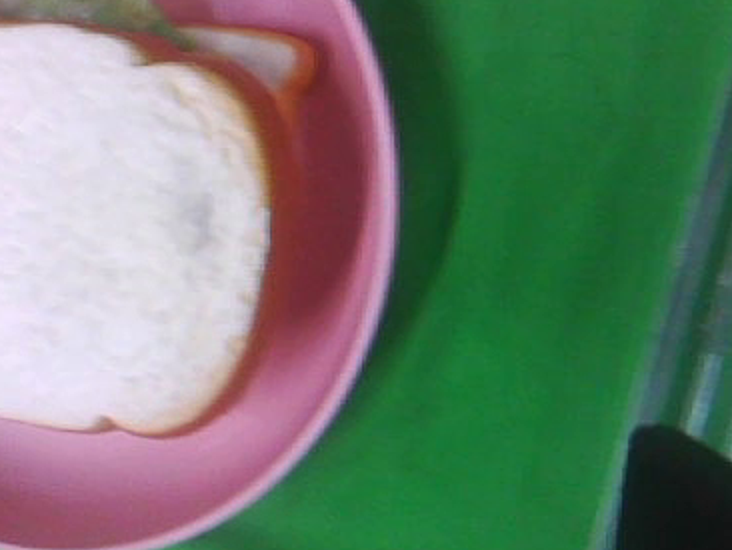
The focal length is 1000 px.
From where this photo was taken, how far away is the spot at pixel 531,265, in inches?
10.7
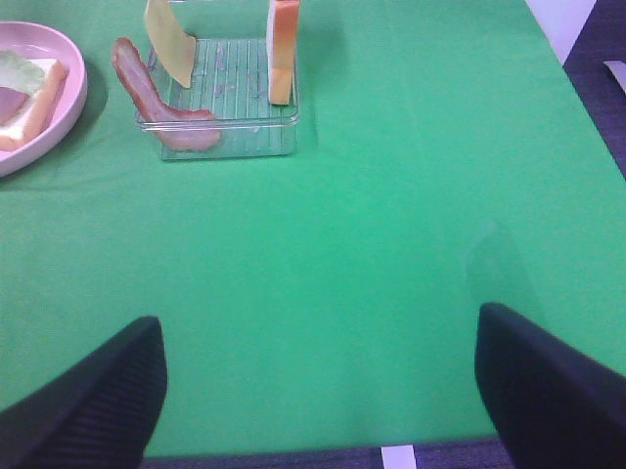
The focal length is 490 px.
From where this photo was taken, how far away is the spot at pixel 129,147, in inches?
17.6
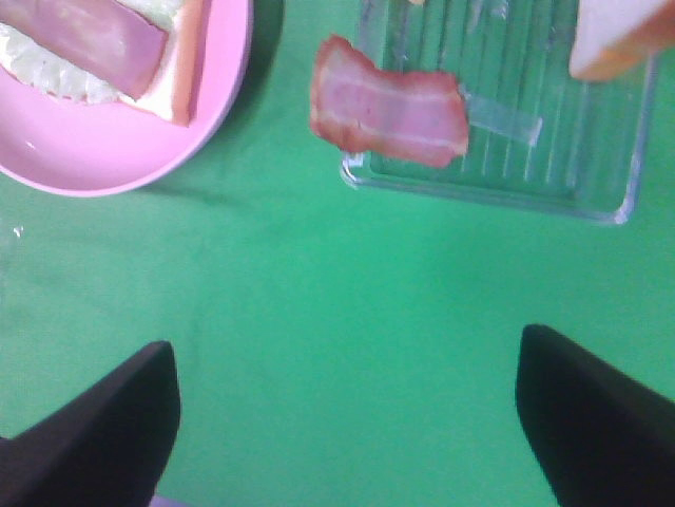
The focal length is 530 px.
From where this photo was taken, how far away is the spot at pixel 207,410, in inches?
13.3
